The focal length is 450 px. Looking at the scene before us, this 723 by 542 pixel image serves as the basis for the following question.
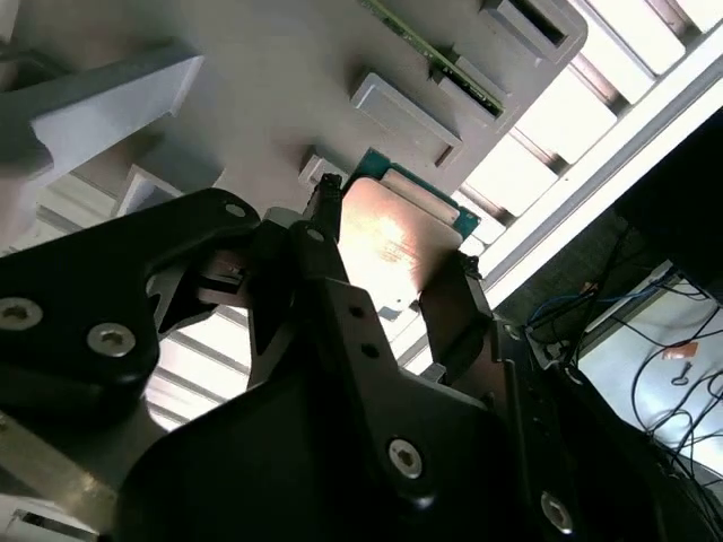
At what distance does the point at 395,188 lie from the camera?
138 mm

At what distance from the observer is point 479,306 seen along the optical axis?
0.128 metres

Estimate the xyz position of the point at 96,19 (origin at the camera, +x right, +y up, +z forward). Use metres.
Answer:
(-0.120, 0.114, 0.202)

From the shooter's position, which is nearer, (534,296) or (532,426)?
(532,426)

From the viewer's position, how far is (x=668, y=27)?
20.6cm

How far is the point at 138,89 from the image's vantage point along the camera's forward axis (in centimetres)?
16.2

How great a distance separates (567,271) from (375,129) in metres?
1.177

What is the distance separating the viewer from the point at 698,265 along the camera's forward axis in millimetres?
862

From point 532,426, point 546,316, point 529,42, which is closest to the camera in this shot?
point 532,426

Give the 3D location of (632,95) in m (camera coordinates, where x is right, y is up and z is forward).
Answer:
(0.137, 0.087, 0.222)

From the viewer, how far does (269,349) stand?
0.098m

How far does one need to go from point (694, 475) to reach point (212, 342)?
72.96 inches

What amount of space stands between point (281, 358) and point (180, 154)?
0.566 feet

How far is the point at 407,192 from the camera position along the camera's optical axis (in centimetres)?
13.9

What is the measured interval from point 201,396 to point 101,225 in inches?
11.44

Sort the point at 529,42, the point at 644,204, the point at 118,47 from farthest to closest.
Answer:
the point at 644,204
the point at 118,47
the point at 529,42

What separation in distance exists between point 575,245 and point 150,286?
128.3 cm

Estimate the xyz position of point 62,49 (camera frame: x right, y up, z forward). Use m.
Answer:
(-0.140, 0.104, 0.209)

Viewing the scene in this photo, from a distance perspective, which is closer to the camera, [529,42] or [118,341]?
[118,341]

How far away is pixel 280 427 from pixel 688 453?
1872 millimetres

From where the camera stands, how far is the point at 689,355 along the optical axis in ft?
4.011

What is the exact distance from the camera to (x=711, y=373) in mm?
1261

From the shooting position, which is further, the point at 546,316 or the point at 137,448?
the point at 546,316
